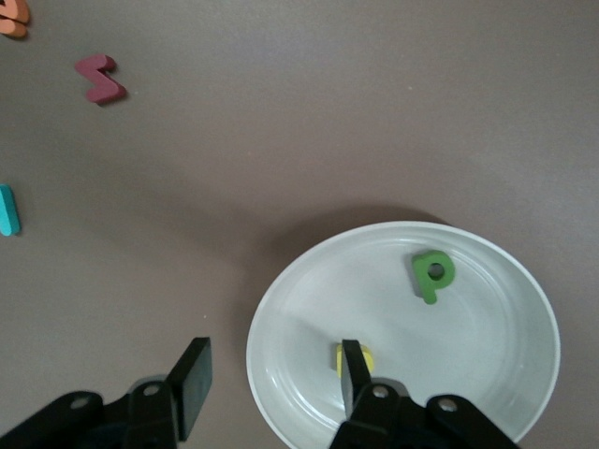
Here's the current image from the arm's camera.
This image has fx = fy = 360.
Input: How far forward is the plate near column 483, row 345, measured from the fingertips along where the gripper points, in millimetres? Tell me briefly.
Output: 79 mm in the pointing direction.
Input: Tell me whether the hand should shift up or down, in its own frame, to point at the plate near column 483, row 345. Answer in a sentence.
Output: Move down.
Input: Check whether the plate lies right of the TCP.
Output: Yes.
